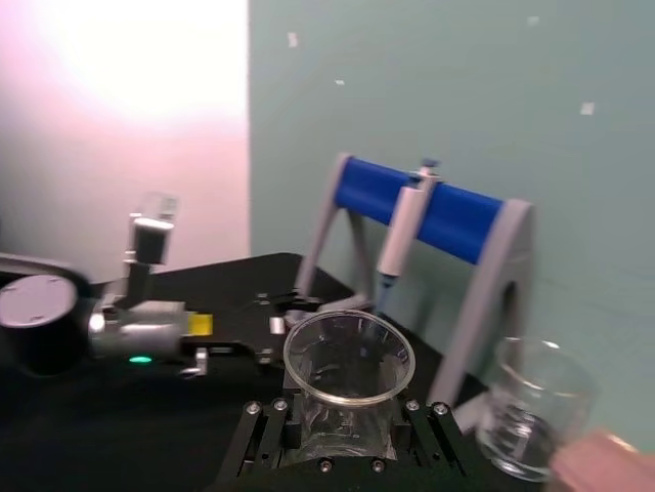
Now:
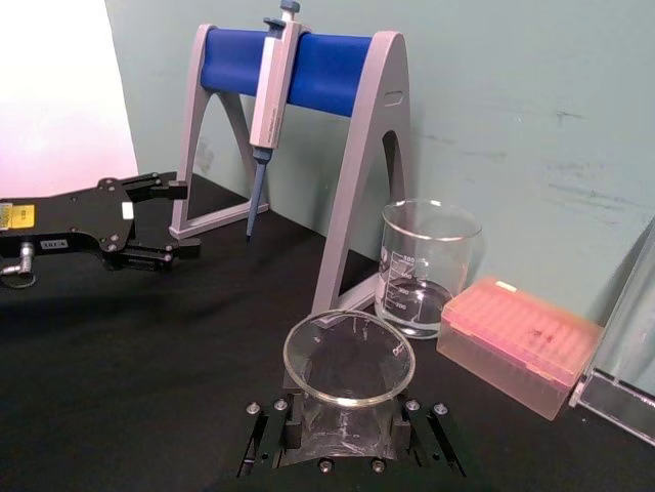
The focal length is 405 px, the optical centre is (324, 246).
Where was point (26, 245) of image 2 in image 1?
[201, 350]
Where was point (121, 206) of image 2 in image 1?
[270, 319]
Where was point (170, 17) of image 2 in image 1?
[305, 129]
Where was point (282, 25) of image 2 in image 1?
[421, 179]
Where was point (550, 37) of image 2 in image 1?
out of view
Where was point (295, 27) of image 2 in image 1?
[432, 181]
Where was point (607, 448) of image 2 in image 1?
out of view
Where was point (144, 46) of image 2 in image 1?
[277, 146]
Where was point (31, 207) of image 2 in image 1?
[208, 317]
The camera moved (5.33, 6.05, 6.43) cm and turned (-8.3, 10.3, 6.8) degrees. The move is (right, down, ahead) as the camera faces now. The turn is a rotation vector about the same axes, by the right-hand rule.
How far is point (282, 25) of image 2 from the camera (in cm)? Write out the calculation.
Match in image 1: (421, 179)
Lens distortion: small
Without the rotation = (421, 179) rotated by (8.3, -10.3, -6.8) degrees = (336, 112)
Parallax in y = 112 - 25 = 87 px
Pixels from centre = 112 - 246 = -134 px
Depth = (focal length · move down - pixels from centre · move ahead) / parallax = (405 · 6.05 - (-134) · 6.43) / 87 = (2450.25 - (-861.62)) / 87 = 3311.87 / 87 = 38.1 cm
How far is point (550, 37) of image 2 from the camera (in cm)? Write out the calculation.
Match in image 1: out of view, so can't triangulate
Depth by eye ≈ 32.5 cm
